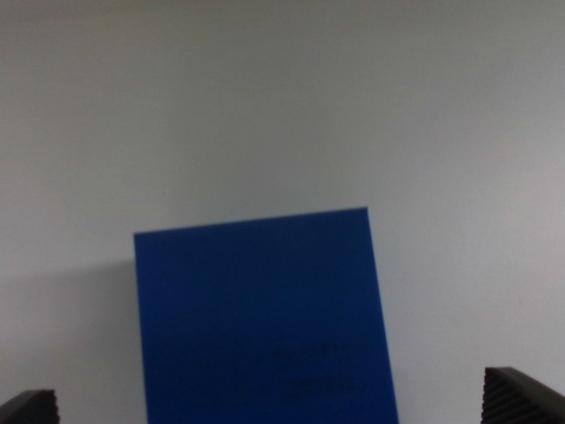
Operator: how far away is the point at 81,125 from the camera in this shot
(Unit: cm)
Robot: It's 16.6 cm away.
Operator: Between the point at 81,125 and the point at 287,163, what's the distance? (Unit: cm)
Robot: roughly 6.4 cm
Operator: What is the true 3D distance from the point at 407,272 to the point at 543,324? (Unit: cm)
Robot: Around 4.0 cm.
Operator: How far is the point at 77,280 from where the picture was taken? (Unit: cm)
Robot: Around 16.0 cm.
Operator: Camera distance of the point at 407,272? (Unit: cm)
Robot: 15.2 cm or so.
Operator: I'm wondering how far the point at 77,280 is from the point at 145,127. (Unit: cm)
Robot: 5.0 cm
Operator: Quick one: depth of the point at 543,324? (Unit: cm)
Robot: It's 14.8 cm away.
Operator: For this image, determine the depth of the point at 145,127. (Unit: cm)
Robot: Close to 16.5 cm.
